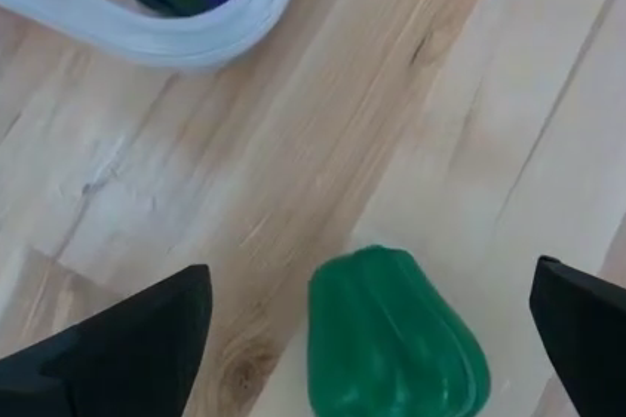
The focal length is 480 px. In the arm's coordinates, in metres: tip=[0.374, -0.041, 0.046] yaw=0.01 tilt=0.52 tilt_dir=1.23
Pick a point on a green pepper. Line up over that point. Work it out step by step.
Green pepper: pixel (393, 355)
Going straight down, the gripper lands at: (344, 280)
Offset right in the image ≈ 0.010 m
Offset up in the image ≈ -0.019 m
Image right, in the arm's axes = (cos(yaw), sin(yaw)) = (cos(0.01), sin(0.01)) = (1.000, 0.010)
Image up, in the arm's axes = (-sin(yaw), cos(yaw)) = (-0.010, 1.000)
Move = offset right · image right + offset up · image up = 0.010 · (1.000, 0.010) + (-0.019) · (-0.010, 1.000) = (0.010, -0.019) m
New position = tip + move = (0.374, -0.041) + (0.010, -0.019) = (0.384, -0.060) m
Length of the move = √(0.010² + (-0.019)²) = 0.021 m
Lined up before the move (within 0.02 m)? 0.021 ≥ 0.02, so no
